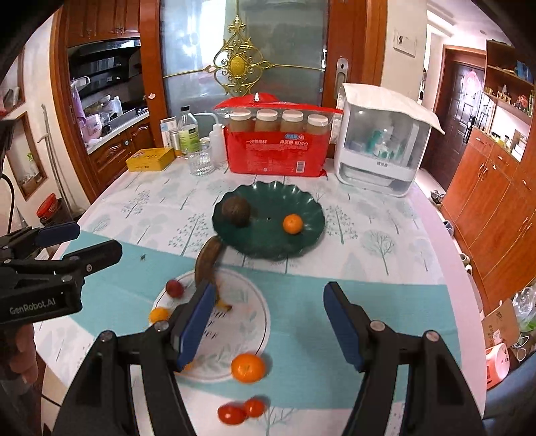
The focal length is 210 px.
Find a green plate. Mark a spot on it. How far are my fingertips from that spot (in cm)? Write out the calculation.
Where the fingertips would meet: pixel (270, 287), depth ≈ 12.9 cm
Green plate: pixel (265, 239), depth ≈ 41.2 cm
Ahead = object depth - fingertip depth = 41.2 - 12.9 = 28.3 cm
Right of the fingertips ≈ -0.9 cm
Down from the fingertips ≈ -1.8 cm
Distance = √(ahead² + right² + down²) = √(28.3² + (-0.9)² + (-1.8)²) = 28.4 cm
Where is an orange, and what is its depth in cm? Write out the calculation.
Location: (293, 223)
Opposite edges: (282, 224), (303, 224)
Apparent size = 303 - 282 = 21 px
Actual size ≈ 4.1 cm
Distance from the camera = focal length × actual size / apparent size = 210 × 4.1 / 21 = 41.0 cm
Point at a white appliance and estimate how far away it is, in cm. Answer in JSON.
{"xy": [386, 129], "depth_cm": 43.6}
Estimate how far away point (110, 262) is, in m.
0.118
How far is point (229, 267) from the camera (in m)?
0.370
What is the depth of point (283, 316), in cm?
30.7
